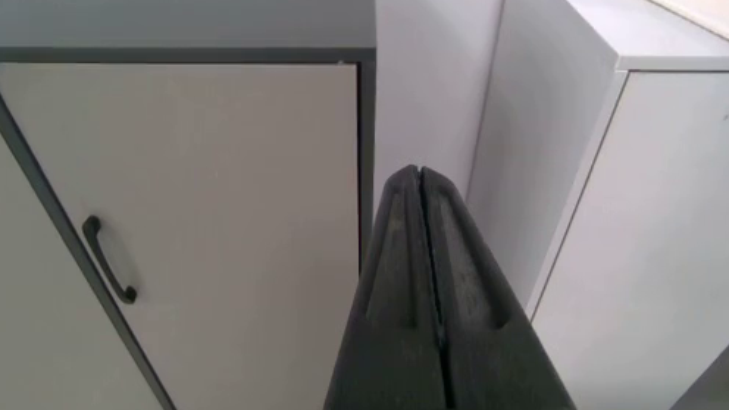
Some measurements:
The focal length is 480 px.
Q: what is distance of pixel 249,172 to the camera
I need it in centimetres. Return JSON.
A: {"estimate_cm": 42.4}
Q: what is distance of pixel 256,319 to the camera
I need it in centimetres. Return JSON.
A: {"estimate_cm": 57.6}
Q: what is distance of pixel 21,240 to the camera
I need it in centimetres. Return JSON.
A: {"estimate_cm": 48.7}
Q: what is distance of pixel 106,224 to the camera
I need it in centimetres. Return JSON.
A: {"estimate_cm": 47.1}
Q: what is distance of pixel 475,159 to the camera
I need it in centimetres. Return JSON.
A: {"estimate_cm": 81.7}
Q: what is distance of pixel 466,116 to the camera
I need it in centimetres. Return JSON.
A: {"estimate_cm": 77.2}
